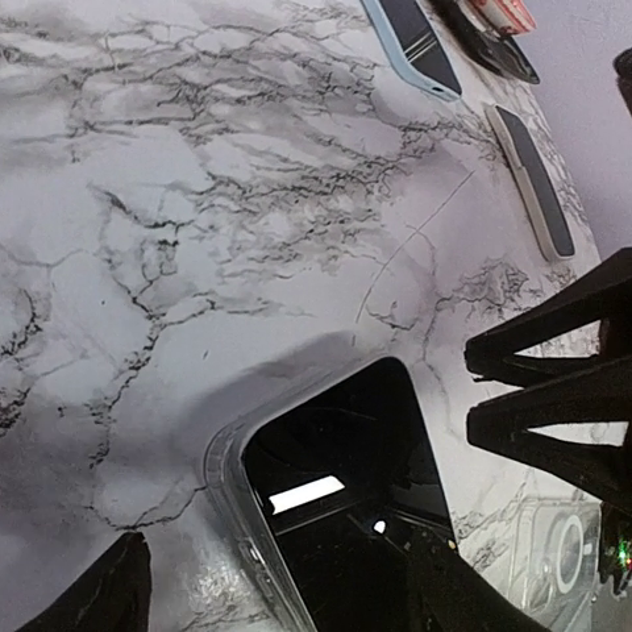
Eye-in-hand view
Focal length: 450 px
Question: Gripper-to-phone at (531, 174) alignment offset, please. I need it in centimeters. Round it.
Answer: right 22, then up 7

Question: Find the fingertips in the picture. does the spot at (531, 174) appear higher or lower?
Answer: higher

